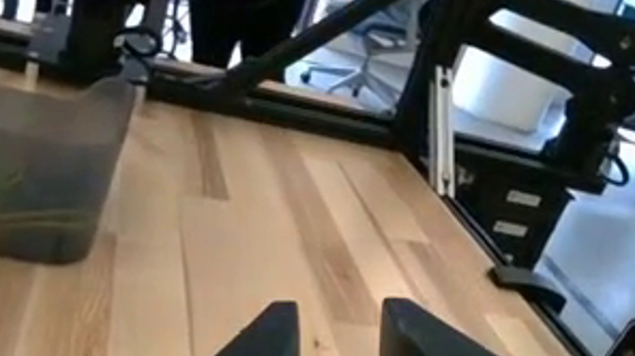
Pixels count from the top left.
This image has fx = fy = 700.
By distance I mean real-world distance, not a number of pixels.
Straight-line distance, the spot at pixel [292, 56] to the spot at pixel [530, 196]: 37cm.
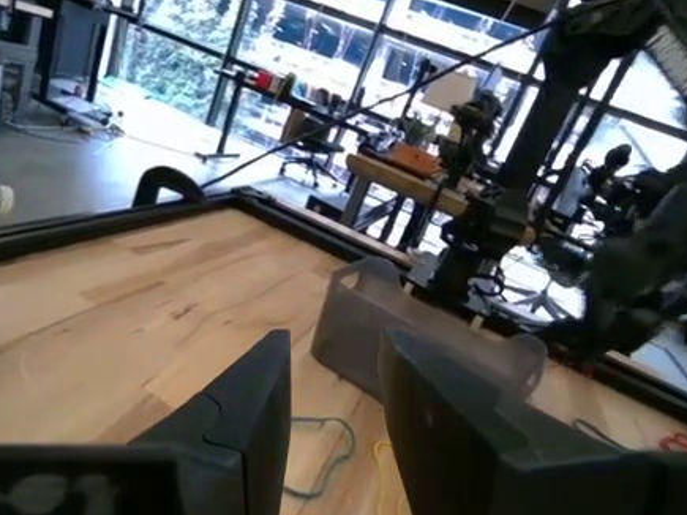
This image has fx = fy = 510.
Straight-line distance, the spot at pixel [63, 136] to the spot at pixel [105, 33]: 135cm.
